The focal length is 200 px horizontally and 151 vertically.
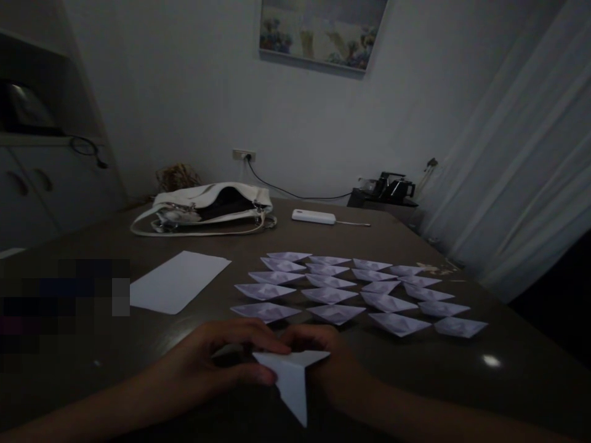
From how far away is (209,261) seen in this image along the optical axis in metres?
0.385

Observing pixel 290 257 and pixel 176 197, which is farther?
pixel 176 197

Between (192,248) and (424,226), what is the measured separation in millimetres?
1517

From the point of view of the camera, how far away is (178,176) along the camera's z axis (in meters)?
1.278

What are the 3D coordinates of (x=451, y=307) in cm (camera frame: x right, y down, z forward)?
(26.6, 19.5, 31.1)

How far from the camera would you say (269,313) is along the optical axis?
0.275 metres

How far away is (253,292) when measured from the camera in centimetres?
30.5

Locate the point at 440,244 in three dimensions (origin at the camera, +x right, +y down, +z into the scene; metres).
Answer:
(0.945, 0.202, 1.202)

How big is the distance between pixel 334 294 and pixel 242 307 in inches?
5.72

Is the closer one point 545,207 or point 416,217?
point 545,207

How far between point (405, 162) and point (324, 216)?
44.92 inches

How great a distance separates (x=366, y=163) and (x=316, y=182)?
40.6 cm

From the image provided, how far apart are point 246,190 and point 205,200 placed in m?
0.115

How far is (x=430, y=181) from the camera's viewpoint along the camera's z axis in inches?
56.37

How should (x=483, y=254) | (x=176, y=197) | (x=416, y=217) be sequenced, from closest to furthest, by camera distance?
(x=176, y=197) < (x=483, y=254) < (x=416, y=217)

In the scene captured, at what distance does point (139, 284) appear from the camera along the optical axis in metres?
0.337

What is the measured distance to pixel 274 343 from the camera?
0.587ft

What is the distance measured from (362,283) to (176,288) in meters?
0.310

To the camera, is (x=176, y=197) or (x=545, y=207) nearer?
(x=176, y=197)

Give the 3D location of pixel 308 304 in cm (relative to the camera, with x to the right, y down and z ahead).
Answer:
(2.1, 17.2, 30.2)

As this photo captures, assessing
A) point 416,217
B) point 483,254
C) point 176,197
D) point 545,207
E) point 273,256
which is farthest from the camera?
point 416,217

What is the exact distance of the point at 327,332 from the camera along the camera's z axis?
7.97 inches

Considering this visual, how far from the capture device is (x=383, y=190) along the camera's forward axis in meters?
1.391
